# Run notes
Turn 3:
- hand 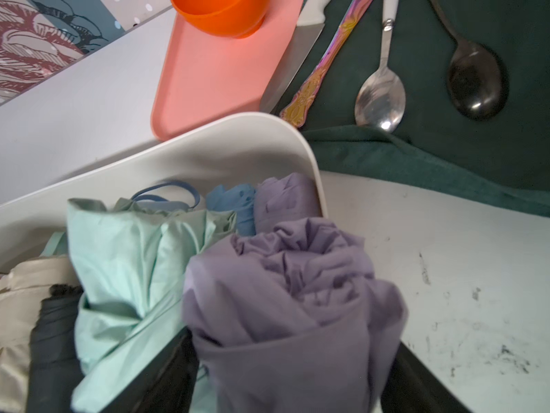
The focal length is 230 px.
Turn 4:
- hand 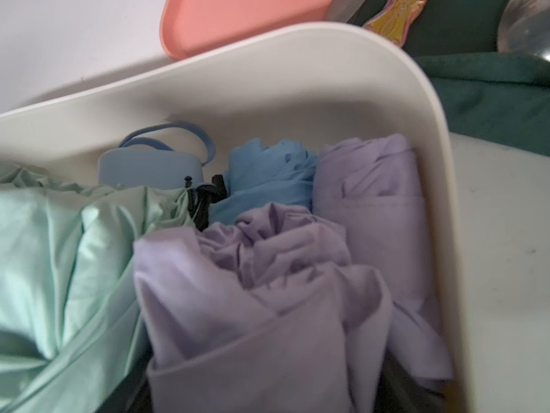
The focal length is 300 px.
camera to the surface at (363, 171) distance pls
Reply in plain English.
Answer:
Roughly 105 mm.
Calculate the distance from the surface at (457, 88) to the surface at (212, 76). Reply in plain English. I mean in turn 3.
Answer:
Approximately 236 mm.
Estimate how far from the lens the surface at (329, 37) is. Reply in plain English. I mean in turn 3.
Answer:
Maybe 219 mm.
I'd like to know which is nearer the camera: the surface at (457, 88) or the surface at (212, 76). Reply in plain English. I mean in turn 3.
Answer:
The nearer one is the surface at (457, 88).
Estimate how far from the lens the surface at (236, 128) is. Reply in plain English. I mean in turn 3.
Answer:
That's 152 mm.
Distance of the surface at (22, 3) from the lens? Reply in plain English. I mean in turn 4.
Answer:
317 mm or so.
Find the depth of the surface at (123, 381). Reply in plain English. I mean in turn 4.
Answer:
The surface at (123, 381) sits about 77 mm away.
